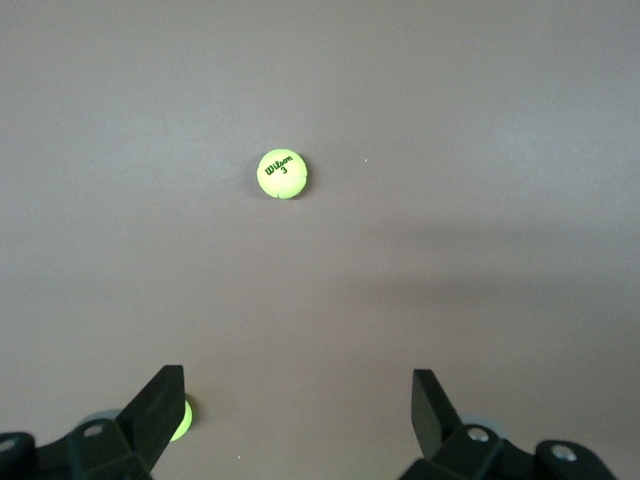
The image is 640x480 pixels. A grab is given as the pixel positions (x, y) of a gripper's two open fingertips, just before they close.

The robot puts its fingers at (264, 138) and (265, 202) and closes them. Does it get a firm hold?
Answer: No

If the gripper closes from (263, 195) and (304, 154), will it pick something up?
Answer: Yes

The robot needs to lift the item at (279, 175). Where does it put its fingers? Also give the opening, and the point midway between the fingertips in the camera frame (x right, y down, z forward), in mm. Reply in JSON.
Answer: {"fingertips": [[276, 204], [288, 143]], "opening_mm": 87, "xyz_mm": [-57, -99, 548]}

